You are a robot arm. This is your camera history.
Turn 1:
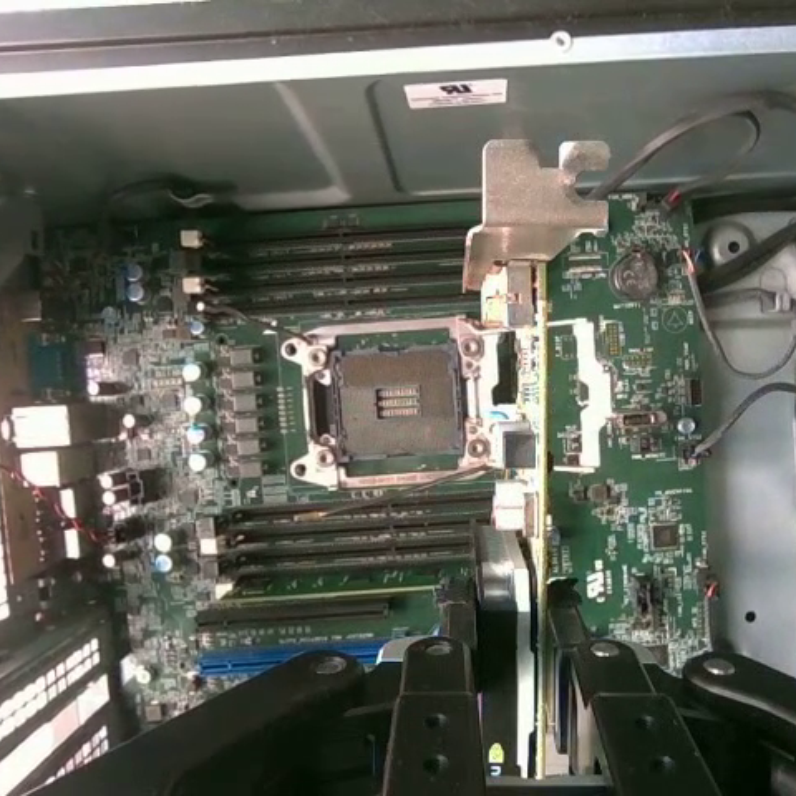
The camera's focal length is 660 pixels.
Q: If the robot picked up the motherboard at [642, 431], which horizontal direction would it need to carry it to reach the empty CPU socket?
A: left
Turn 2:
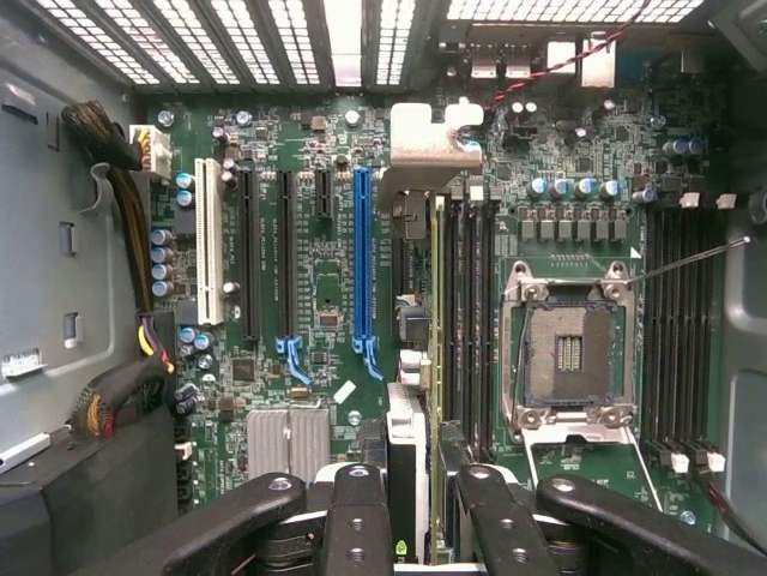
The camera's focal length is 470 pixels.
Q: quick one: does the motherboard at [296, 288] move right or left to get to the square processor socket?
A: right
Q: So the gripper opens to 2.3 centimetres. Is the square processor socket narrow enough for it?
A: No.
